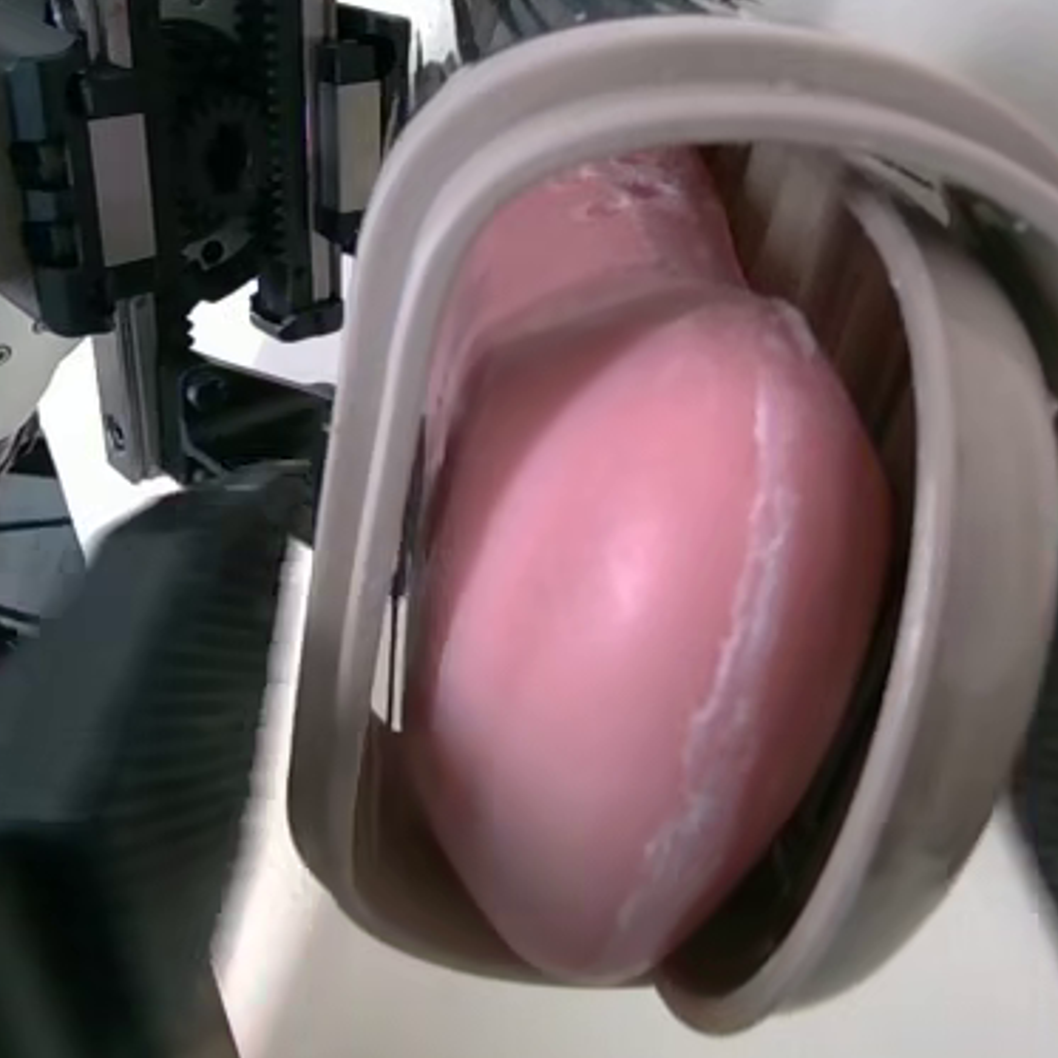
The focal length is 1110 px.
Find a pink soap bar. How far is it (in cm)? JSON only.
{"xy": [659, 500], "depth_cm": 6.0}
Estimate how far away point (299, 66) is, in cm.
15.3
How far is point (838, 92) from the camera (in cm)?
6.5
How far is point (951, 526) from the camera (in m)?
0.06
